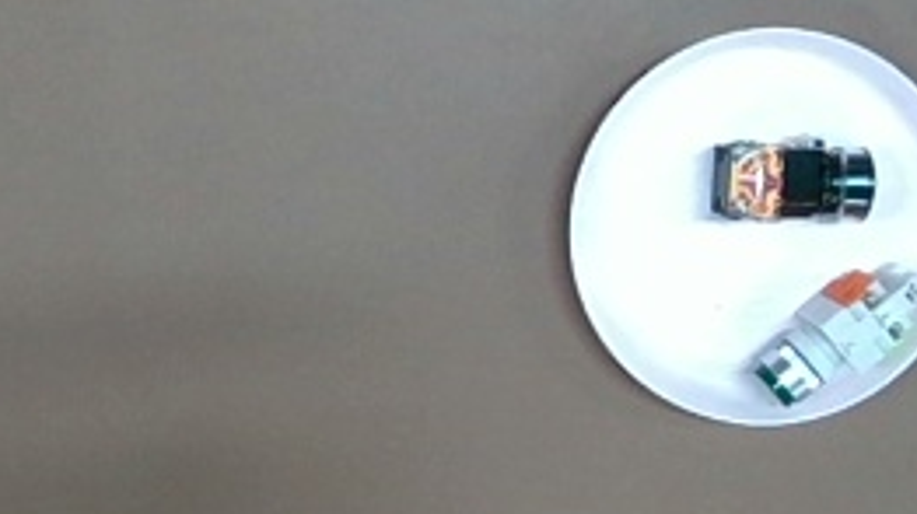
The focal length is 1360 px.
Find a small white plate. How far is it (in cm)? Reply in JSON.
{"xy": [687, 288], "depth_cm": 64.1}
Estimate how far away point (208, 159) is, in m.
0.641
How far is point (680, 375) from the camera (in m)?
0.642
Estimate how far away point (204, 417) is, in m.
0.654
